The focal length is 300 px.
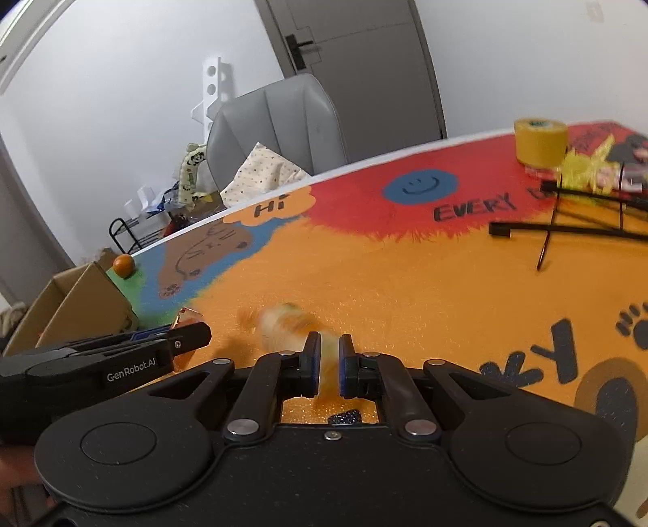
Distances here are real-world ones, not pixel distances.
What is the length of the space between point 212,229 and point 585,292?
47.9cm

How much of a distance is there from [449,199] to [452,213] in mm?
30

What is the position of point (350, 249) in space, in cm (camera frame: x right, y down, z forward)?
(1.7, -1.9, 29.8)

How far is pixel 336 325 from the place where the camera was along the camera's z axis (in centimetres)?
23.1

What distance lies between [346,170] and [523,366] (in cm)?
38.5

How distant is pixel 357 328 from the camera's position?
22.1 centimetres

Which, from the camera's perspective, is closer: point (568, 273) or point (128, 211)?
point (568, 273)

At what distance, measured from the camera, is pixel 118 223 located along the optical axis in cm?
196.3

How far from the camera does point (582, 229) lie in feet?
0.66

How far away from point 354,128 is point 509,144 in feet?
4.94

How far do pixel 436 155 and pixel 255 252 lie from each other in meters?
0.29

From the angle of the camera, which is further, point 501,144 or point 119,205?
point 119,205

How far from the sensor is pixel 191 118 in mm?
1581

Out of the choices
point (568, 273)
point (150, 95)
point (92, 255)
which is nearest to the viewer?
point (568, 273)

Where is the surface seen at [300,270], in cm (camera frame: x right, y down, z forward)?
(-3.2, 0.2, 29.8)

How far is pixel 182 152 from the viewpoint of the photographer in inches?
67.45

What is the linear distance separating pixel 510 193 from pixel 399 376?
0.29 m

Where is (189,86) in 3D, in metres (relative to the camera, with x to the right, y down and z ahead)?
(-0.869, -1.104, 1.449)

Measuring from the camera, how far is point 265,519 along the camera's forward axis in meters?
0.03

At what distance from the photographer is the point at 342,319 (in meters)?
0.23

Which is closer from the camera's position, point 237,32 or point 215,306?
point 215,306

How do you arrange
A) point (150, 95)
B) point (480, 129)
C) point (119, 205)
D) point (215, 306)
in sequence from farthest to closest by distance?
point (119, 205) > point (150, 95) > point (480, 129) > point (215, 306)

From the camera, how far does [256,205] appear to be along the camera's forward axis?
0.46m
